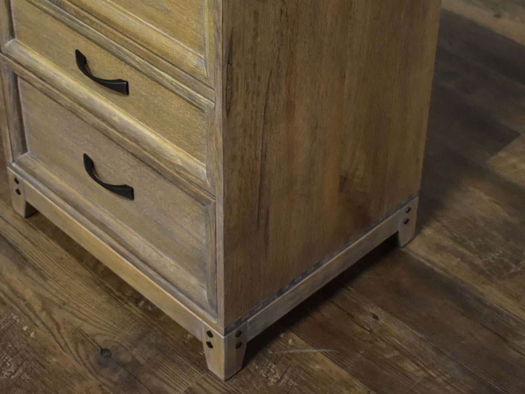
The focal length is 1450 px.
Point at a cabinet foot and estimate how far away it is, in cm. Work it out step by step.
Position in the image: (224, 350)
Edges: (220, 378), (227, 333)
Apparent size = sqrt((227 - 220)^2 + (378 - 333)^2) = 46 px
Actual size: about 6.7 cm
Distance = focal length * actual size / apparent size = 1450 * 6.7 / 46 = 211.2 cm
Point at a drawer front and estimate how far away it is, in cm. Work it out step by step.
Position in the image: (114, 214)
Edges: (5, 70), (213, 286)
Apparent size = sqrt((213 - 5)^2 + (286 - 70)^2) = 300 px
Actual size: about 45.3 cm
Distance = focal length * actual size / apparent size = 1450 * 45.3 / 300 = 218.9 cm
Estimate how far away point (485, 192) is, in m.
2.55
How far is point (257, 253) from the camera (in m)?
2.08
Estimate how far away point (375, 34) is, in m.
2.05
